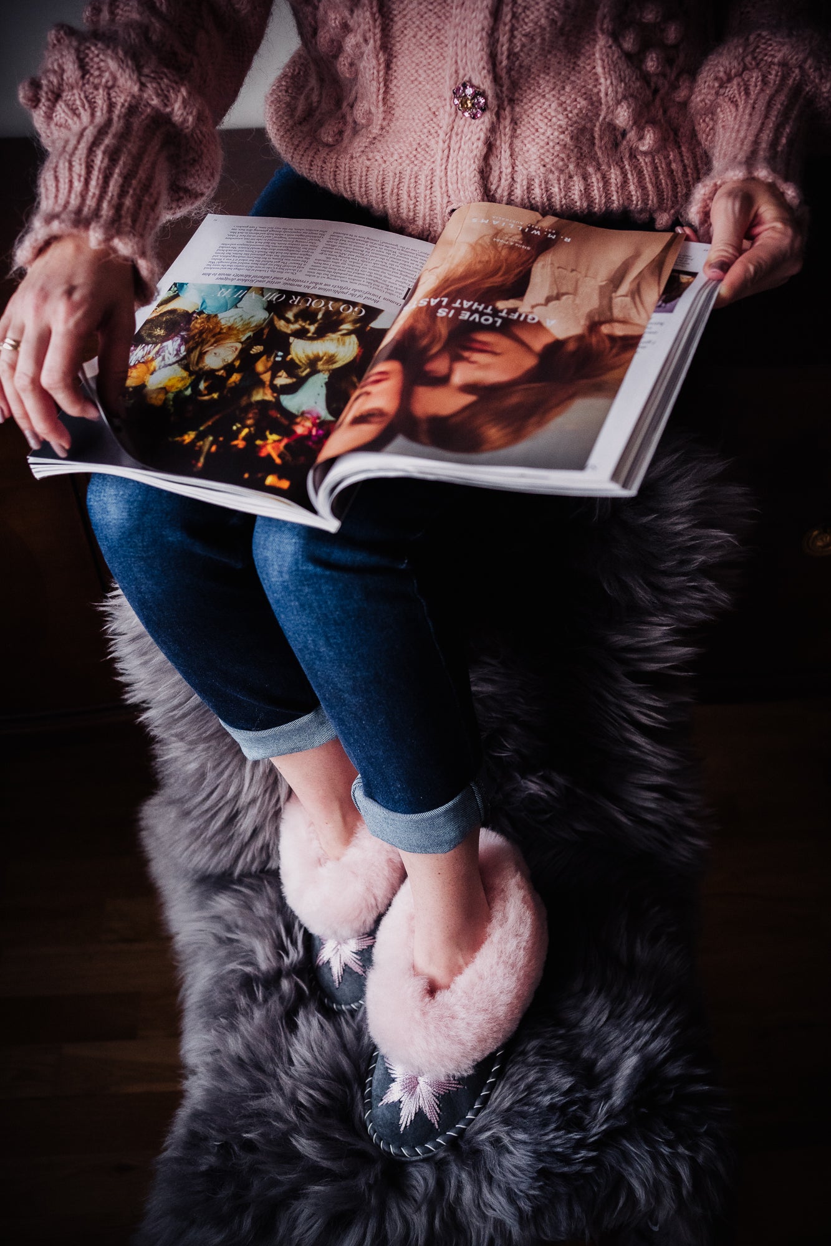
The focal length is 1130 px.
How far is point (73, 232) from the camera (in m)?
0.714
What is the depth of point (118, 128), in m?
0.732
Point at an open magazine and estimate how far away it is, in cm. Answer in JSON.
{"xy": [398, 362], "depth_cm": 66.9}
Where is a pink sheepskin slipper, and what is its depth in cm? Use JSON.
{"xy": [473, 992], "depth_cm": 79.1}
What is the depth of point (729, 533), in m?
0.850
